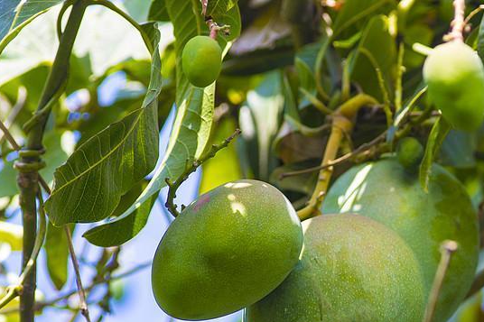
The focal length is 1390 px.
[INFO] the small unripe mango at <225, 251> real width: 6.3 cm
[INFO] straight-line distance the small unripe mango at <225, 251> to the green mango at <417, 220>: 16.8 cm
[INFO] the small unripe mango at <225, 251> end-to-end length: 9.0 cm
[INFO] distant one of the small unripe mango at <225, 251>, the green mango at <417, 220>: the green mango
